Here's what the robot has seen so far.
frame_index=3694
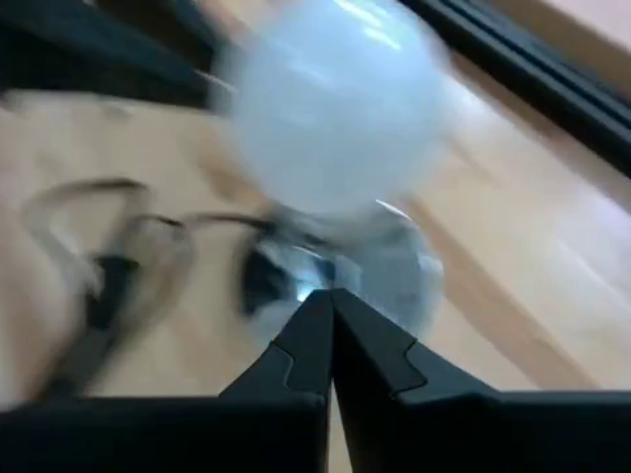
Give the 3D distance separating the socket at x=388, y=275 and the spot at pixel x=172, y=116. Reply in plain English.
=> 18.2 centimetres
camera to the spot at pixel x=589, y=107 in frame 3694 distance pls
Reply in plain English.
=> It's 24.8 centimetres away.
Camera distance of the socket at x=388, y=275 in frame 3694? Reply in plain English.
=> Roughly 22.2 centimetres from the viewpoint.
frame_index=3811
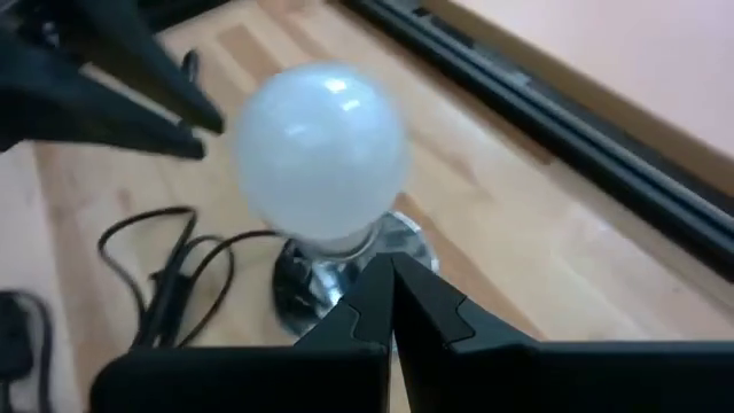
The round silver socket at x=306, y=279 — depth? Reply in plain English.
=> About 22.2 centimetres from the camera.
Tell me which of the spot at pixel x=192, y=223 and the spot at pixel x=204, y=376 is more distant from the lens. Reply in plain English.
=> Probably the spot at pixel x=192, y=223.
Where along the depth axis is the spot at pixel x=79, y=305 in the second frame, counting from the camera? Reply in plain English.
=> Roughly 24.5 centimetres from the viewpoint.
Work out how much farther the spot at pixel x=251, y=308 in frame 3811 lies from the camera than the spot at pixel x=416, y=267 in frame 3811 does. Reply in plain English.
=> My estimate is 13.8 centimetres.
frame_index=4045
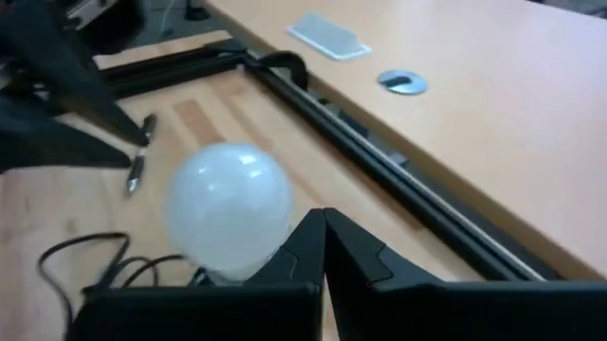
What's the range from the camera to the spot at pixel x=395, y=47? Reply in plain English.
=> Looks like 57.6 centimetres.
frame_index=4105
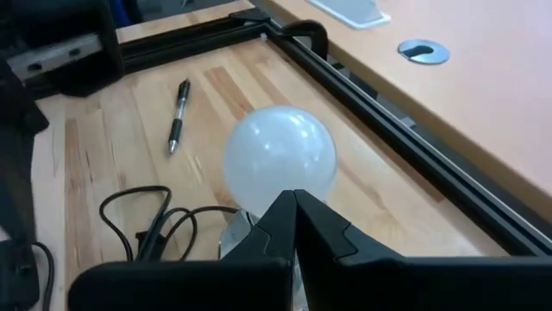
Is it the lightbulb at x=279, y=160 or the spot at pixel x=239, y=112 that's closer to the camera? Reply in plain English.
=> The nearer one is the lightbulb at x=279, y=160.
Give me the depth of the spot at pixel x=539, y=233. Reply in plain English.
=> I'd estimate 22.3 centimetres.
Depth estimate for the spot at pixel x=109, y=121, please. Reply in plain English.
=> The camera is 36.6 centimetres from the spot at pixel x=109, y=121.
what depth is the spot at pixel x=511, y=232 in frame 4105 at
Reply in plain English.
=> 22.6 centimetres.
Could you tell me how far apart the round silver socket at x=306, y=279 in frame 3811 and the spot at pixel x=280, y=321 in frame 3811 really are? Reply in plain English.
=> Close to 3.0 centimetres.
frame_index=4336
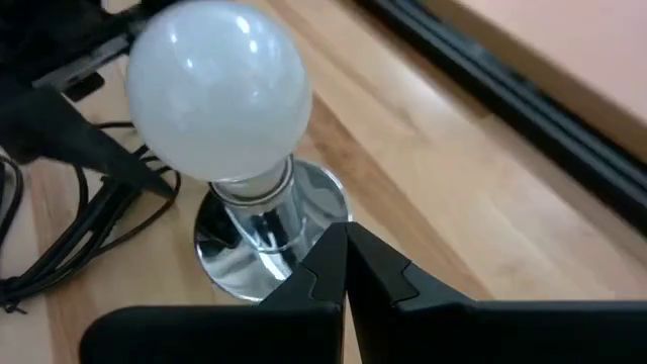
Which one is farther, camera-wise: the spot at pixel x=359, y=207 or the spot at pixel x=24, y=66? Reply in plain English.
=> The spot at pixel x=359, y=207, I'd say.
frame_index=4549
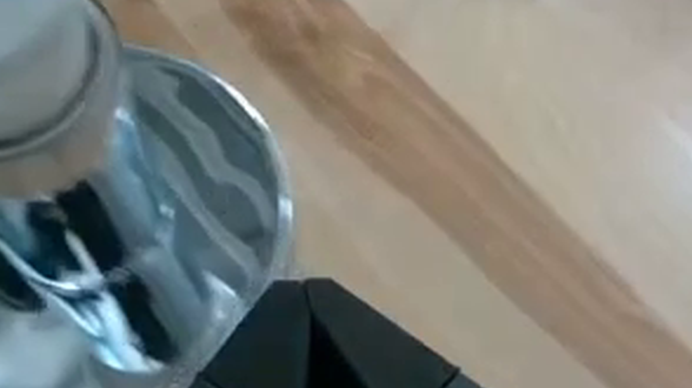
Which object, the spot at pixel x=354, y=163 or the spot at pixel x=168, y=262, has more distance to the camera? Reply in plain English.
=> The spot at pixel x=354, y=163 is further away.
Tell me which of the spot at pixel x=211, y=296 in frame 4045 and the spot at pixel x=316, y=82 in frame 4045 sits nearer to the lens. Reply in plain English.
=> The spot at pixel x=211, y=296 in frame 4045 is nearer the lens.
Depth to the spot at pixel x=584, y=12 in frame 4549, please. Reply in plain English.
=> The spot at pixel x=584, y=12 in frame 4549 sits about 23.4 centimetres away.
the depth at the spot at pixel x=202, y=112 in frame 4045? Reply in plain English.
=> The depth is 42.5 centimetres.
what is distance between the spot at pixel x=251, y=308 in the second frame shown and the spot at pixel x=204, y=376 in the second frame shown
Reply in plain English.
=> About 21.1 centimetres apart.
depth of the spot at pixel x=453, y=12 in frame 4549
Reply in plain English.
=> The depth is 23.1 centimetres.
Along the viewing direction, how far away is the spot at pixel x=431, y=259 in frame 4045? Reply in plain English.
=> Roughly 26.3 centimetres from the viewpoint.
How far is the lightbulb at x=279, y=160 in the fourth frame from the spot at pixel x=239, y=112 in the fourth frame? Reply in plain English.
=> Close to 26.1 centimetres.
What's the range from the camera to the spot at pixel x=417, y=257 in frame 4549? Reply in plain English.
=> 19.5 centimetres, roughly.
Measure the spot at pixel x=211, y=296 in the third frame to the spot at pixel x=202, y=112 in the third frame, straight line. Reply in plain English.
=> Around 42.2 centimetres.
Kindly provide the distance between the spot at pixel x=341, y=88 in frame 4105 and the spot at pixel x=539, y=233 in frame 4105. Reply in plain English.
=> My estimate is 24.2 centimetres.
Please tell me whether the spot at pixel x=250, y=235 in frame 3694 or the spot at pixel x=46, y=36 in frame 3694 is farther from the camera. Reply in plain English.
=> My answer is the spot at pixel x=250, y=235 in frame 3694.
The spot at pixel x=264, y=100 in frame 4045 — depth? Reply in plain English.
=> Roughly 44.8 centimetres.
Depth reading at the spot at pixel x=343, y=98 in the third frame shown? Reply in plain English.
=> Maybe 44.8 centimetres.
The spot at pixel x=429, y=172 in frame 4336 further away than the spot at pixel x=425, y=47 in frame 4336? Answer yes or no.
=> No
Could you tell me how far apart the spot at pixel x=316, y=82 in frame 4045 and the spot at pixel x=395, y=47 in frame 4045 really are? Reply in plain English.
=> roughly 19.6 centimetres
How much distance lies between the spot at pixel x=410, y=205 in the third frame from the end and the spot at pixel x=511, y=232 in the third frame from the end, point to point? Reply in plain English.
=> Around 7.7 centimetres.
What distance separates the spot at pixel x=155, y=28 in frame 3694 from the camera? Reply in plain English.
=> Its depth is about 12.9 centimetres.
